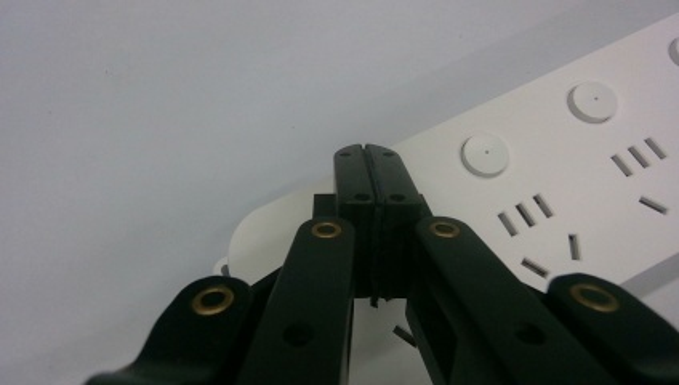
[request] Is the spot at pixel column 23, row 320 farther from the camera than the spot at pixel column 495, row 170?
Options: No | Yes
[reply] Yes
[request] Let me know the depth of the spot at pixel column 426, row 124.
Options: 15.5 cm | 3.8 cm | 31.4 cm | 7.6 cm
[reply] 15.5 cm
[request] Judging from the image, how far is the spot at pixel column 527, row 167 from the spot at pixel column 23, row 320?
Options: 19.6 cm | 28.5 cm
[reply] 19.6 cm
[request] Is the spot at pixel column 527, row 167 nearer than 30 cm to the camera or not?
Options: No | Yes
[reply] Yes
[request] how far the spot at pixel column 495, row 170 from the spot at pixel column 402, row 44
Options: 9.1 cm | 13.7 cm
[reply] 9.1 cm
[request] For the spot at pixel column 437, row 350 and the spot at pixel column 402, row 44, which is farther from the camera?
Options: the spot at pixel column 437, row 350 | the spot at pixel column 402, row 44
[reply] the spot at pixel column 402, row 44
[request] Estimate the camera's range to the spot at pixel column 348, row 278.
Options: 4.1 cm | 6.3 cm | 9.8 cm | 15.2 cm
[reply] 6.3 cm
